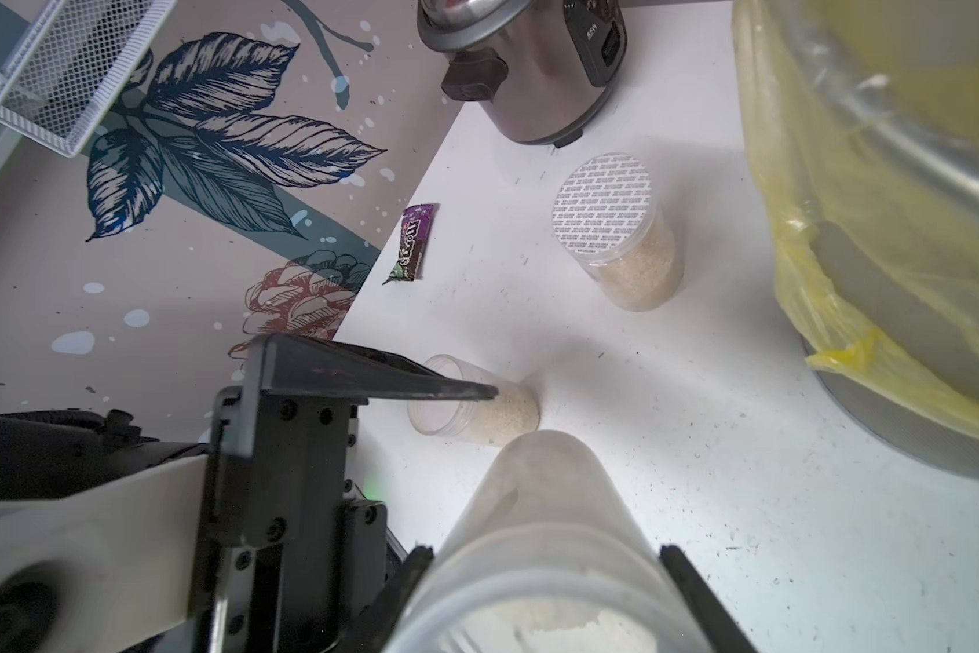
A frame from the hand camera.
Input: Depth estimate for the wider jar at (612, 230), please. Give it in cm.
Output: 29 centimetres
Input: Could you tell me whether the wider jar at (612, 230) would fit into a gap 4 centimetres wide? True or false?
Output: false
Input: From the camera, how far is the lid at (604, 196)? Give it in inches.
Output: 12 inches
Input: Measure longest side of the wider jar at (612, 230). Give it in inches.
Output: 5 inches
